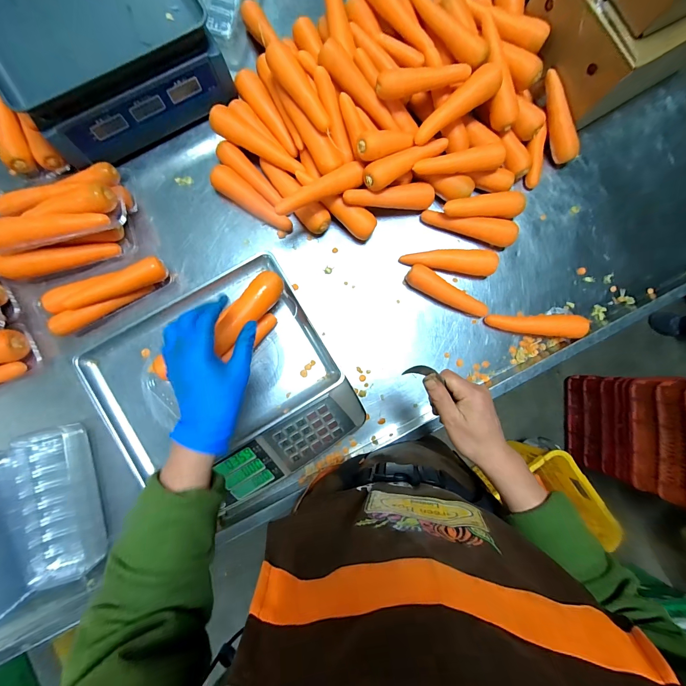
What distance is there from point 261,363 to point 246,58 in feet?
2.14

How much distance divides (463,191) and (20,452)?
0.91 metres

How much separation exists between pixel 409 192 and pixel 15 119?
2.405 ft

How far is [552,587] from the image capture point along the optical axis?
236 mm

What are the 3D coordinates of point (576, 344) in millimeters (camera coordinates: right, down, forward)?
(458, 2, 601)

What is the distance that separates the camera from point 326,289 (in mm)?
608

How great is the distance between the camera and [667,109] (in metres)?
0.68

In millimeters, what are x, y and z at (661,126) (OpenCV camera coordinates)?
(703, -479, 672)

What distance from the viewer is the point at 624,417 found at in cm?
116.7

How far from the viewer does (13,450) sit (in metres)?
0.50

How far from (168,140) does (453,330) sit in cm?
68.2

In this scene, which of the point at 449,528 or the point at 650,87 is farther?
the point at 650,87

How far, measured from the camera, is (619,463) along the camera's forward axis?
3.870ft

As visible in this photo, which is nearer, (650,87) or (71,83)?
(71,83)

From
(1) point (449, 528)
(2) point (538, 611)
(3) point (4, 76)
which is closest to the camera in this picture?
(2) point (538, 611)

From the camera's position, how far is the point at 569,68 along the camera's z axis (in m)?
0.57

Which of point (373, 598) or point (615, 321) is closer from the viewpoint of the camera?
point (373, 598)

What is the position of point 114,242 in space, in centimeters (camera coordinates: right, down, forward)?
(-42.3, -18.7, 56.5)

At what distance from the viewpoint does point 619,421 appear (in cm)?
118.9

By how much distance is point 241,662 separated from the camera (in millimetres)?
187

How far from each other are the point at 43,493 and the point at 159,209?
54.3 centimetres

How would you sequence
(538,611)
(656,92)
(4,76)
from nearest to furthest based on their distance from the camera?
(538,611), (4,76), (656,92)

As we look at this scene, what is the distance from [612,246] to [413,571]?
2.498 feet
